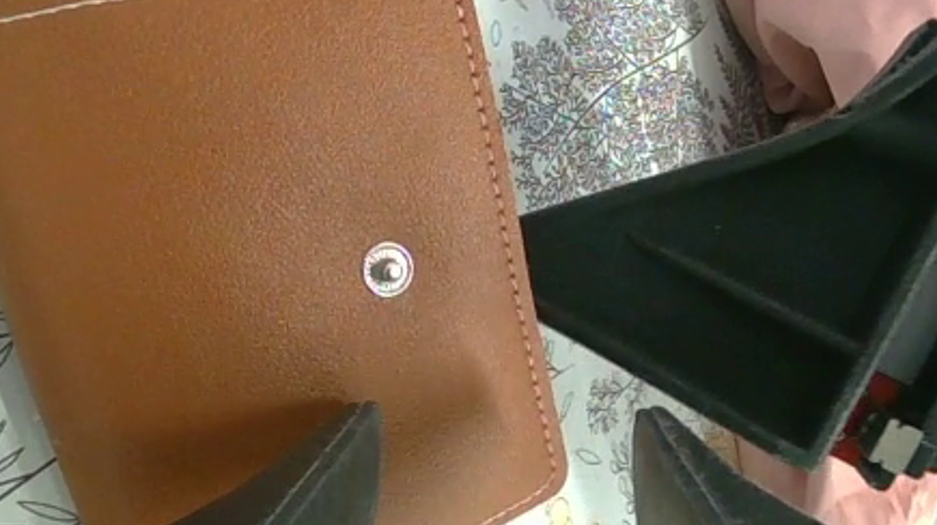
Relative to the gripper, the brown card holder at (229, 112) is on the left.
